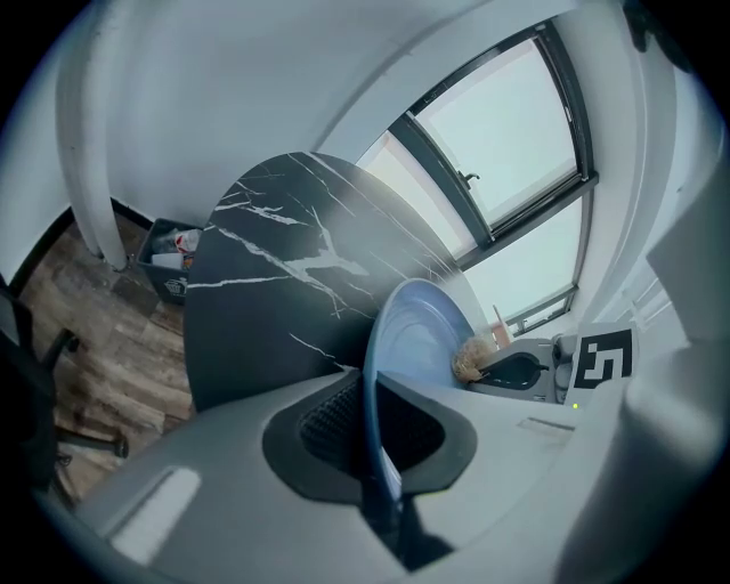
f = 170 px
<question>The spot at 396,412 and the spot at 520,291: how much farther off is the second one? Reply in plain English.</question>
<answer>Looks like 1230 mm.</answer>
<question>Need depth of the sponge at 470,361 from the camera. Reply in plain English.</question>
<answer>Approximately 195 mm.</answer>
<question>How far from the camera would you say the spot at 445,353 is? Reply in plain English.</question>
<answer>That's 192 mm.</answer>
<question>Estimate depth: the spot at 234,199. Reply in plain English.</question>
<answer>It's 106 mm away.</answer>
